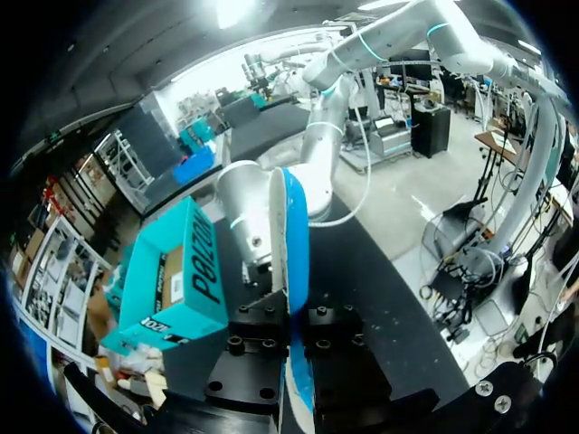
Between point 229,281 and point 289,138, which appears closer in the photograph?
point 229,281

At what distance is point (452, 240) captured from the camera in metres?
0.731

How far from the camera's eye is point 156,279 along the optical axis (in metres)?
0.519

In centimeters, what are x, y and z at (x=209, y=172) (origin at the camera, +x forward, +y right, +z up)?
(121.9, -59.8, 34.9)

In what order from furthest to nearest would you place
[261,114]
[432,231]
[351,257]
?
1. [261,114]
2. [432,231]
3. [351,257]

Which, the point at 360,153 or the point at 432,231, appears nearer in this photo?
the point at 432,231

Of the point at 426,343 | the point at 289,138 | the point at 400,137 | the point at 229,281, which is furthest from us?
the point at 400,137

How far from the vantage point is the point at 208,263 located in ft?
1.540

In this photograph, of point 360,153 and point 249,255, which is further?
point 360,153

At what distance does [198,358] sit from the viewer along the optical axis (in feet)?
1.126

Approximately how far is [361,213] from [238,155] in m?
1.002

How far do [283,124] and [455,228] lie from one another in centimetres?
133.0

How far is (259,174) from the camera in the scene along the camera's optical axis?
345 mm

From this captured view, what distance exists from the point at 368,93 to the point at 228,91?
3.632 m

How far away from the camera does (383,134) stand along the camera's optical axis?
5.189 feet

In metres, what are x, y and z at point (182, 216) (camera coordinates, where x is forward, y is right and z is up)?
(0.593, -0.396, 0.019)

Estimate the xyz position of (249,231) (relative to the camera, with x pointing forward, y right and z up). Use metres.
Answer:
(0.313, -0.075, -0.017)

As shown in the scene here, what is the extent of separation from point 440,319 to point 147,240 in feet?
4.532

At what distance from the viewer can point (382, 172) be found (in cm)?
169.2

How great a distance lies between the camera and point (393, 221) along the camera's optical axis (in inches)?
50.69

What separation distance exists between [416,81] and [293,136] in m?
1.747

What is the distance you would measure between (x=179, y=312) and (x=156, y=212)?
1442mm

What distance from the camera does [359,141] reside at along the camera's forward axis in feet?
6.782
